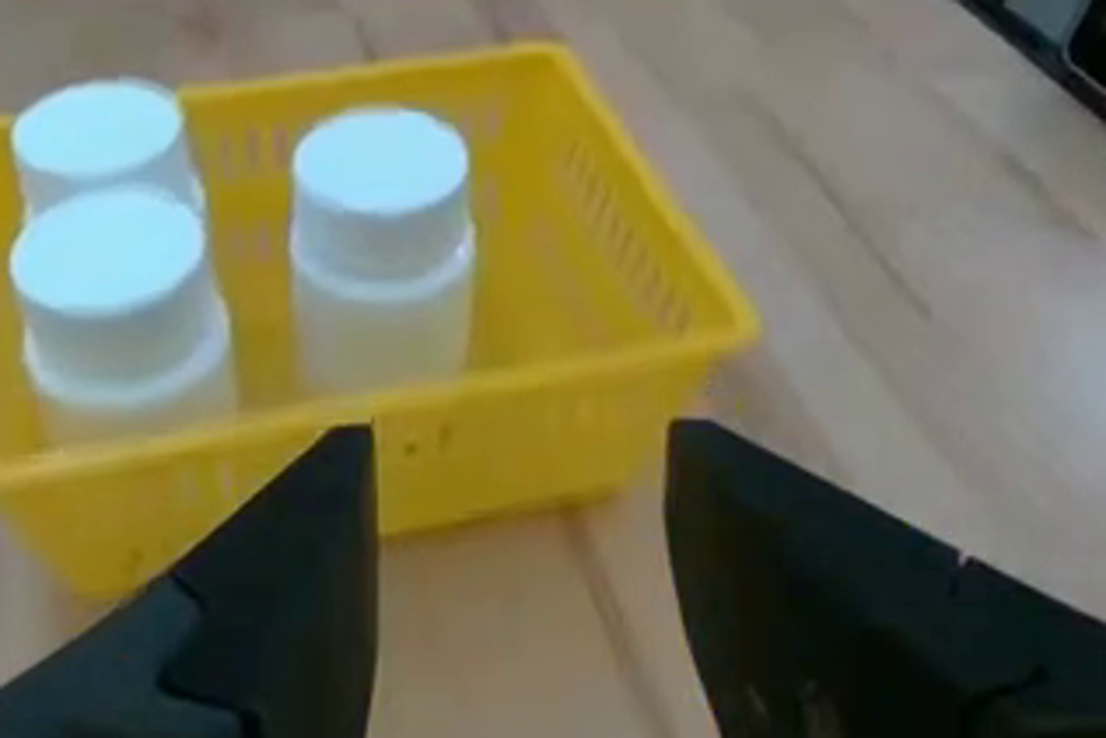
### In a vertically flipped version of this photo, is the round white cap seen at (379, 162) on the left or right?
left

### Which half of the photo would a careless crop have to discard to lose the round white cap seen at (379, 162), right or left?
left

